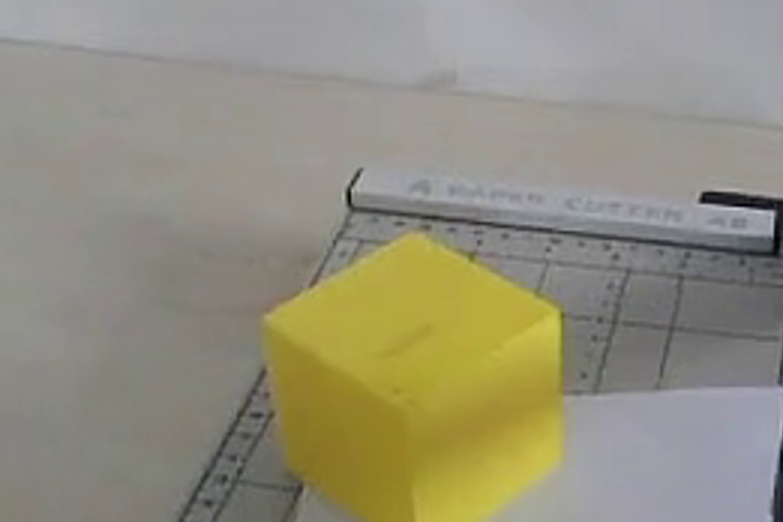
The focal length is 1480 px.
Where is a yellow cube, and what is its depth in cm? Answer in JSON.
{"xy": [418, 391], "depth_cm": 39.4}
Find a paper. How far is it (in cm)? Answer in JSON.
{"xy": [673, 499], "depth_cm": 44.5}
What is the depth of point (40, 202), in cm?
63.9
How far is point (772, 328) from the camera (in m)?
0.51
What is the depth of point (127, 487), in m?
0.50
